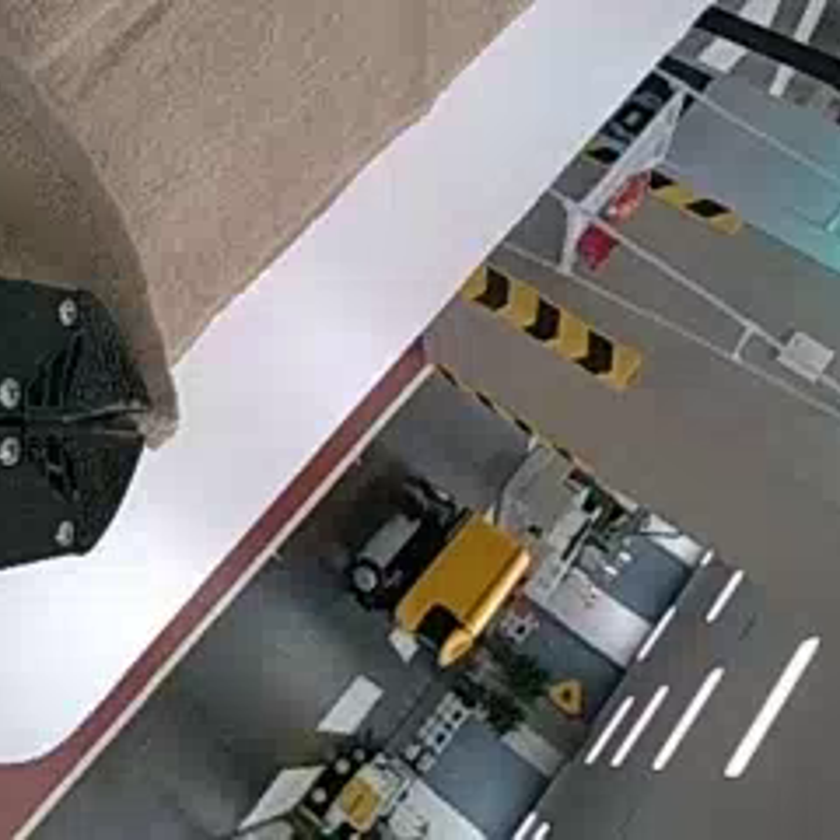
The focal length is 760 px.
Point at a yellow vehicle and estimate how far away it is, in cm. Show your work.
Location: (439, 568)
Edge pixels: (400, 625), (476, 515)
Apparent size = sqrt((476 - 400)^2 + (625 - 515)^2) = 134 px
Real size: about 70.9 cm
Depth = focal length * real size / apparent size = 760 * 70.9 / 134 = 402.1 cm
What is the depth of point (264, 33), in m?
0.33
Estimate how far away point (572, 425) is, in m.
2.69
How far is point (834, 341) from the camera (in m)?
2.19
